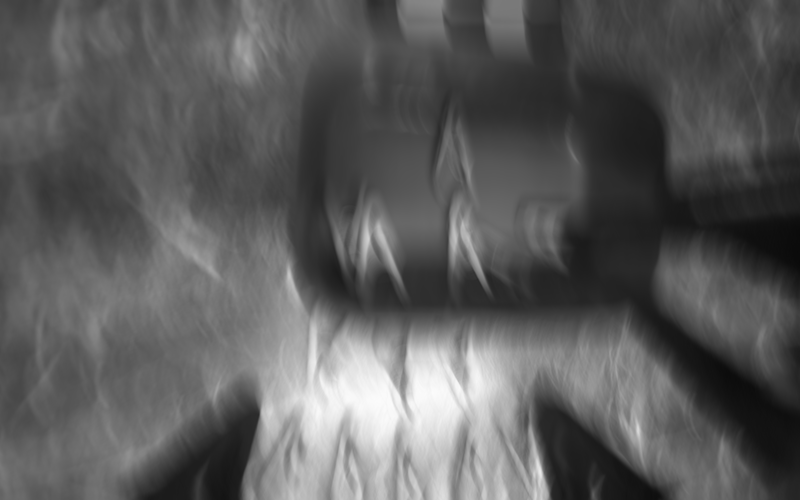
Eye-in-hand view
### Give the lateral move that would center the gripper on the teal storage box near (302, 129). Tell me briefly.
For the teal storage box near (302, 129): 0.048 m left.

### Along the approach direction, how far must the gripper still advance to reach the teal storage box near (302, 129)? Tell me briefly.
About 0.097 m along the axis.

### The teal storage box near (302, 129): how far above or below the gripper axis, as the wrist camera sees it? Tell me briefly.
Shift 0.071 m up to line up.

